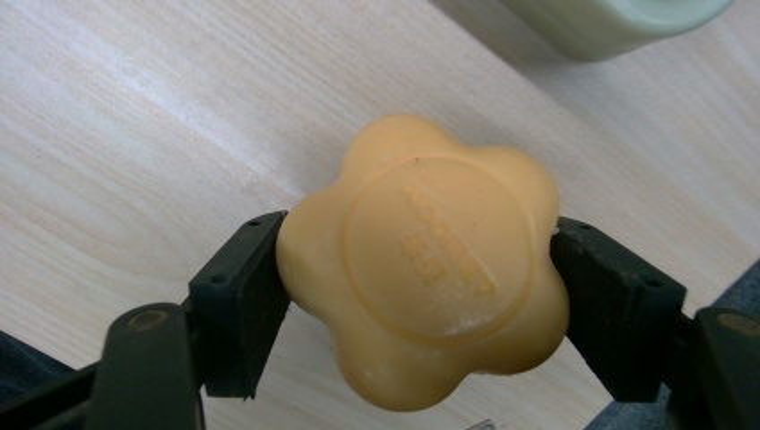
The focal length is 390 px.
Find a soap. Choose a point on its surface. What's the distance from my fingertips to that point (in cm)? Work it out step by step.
Where the fingertips would meet: at (410, 237), depth ~ 11.2 cm
Soap: at (414, 262), depth ~ 7.1 cm
Ahead = object depth - fingertip depth = 7.1 - 11.2 = -4.1 cm
Right of the fingertips ~ -0.2 cm
Down from the fingertips ~ 0.2 cm
Total distance = sqrt(ahead**2 + right**2 + down**2) = sqrt((-4.1)**2 + (-0.2)**2 + 0.2**2) = 4.1 cm
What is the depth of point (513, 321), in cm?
7.2
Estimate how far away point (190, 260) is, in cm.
14.2
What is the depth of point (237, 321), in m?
0.07
